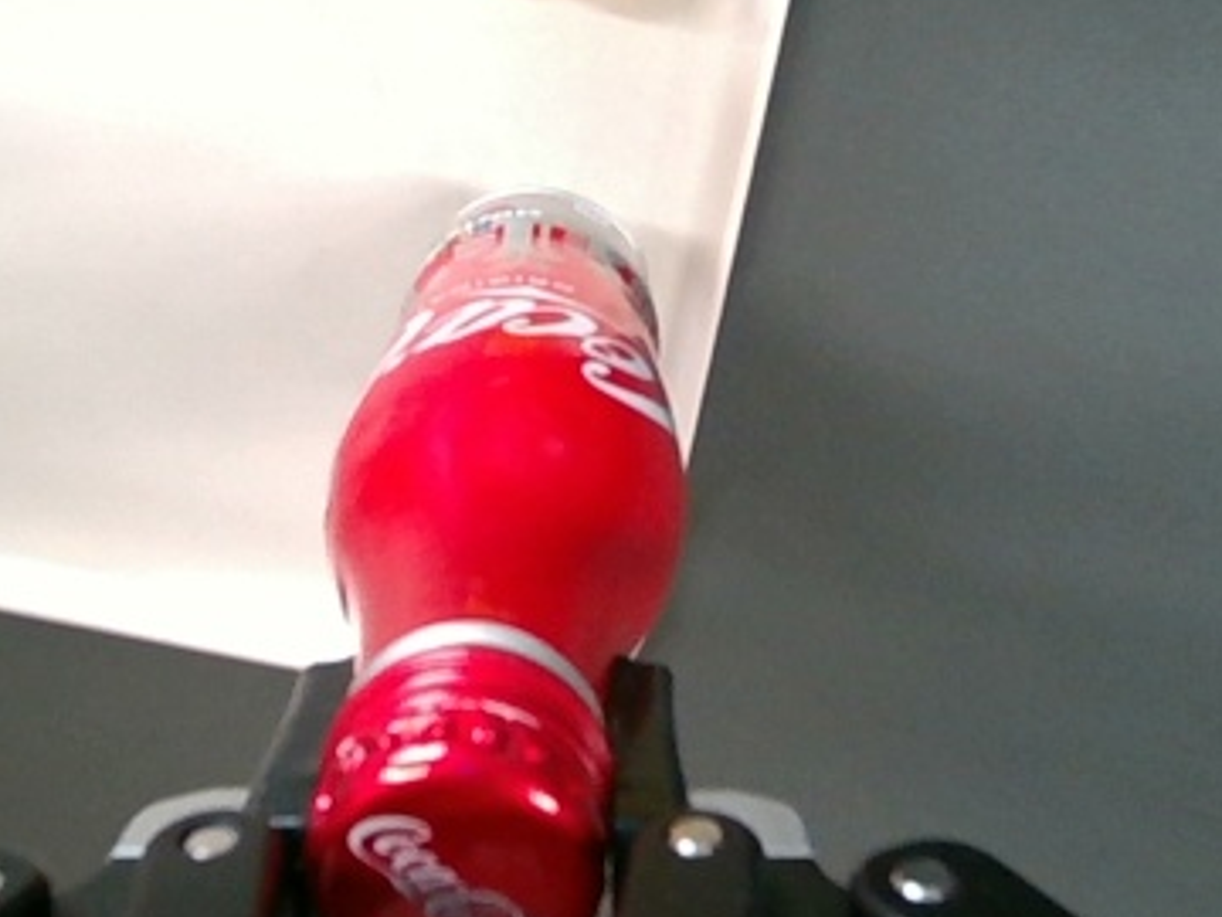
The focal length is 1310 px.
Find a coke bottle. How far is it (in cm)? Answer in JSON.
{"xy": [510, 487], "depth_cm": 15.7}
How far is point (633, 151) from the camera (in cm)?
32.9
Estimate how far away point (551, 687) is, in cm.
12.5
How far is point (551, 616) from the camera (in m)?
0.143
